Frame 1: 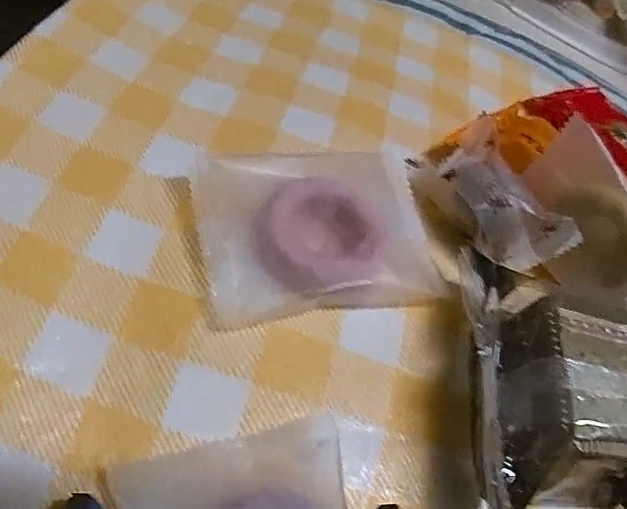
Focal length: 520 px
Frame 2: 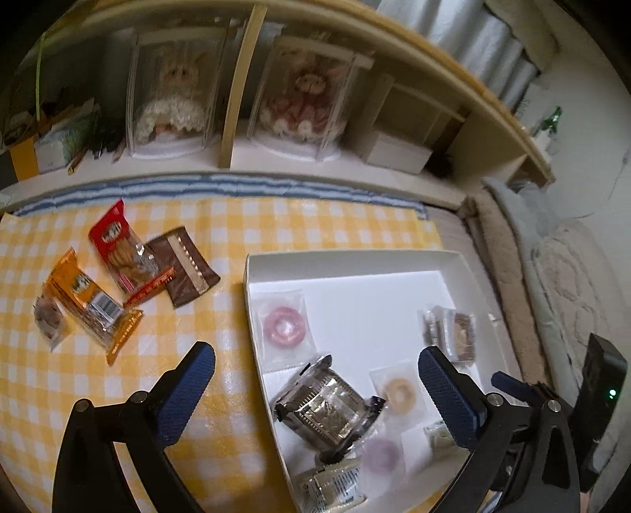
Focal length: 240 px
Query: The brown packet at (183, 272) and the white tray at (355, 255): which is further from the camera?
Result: The white tray.
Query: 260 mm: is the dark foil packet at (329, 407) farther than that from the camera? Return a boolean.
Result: False
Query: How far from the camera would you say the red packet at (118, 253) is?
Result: 193 mm.
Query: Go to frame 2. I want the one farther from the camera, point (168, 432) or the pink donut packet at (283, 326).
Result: The pink donut packet at (283, 326).
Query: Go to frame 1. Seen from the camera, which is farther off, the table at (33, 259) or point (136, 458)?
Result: The table at (33, 259).
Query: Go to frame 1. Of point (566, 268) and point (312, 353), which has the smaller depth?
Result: Point (312, 353).
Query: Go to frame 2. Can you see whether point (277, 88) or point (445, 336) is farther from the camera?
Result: Point (277, 88).
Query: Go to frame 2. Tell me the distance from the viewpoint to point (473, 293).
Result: 330 mm.
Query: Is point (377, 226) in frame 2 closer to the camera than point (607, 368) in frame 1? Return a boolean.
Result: False
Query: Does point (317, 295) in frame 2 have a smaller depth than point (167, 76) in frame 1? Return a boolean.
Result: False
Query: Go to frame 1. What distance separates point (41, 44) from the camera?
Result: 210 mm.
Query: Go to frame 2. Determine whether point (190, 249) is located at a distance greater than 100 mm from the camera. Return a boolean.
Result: True
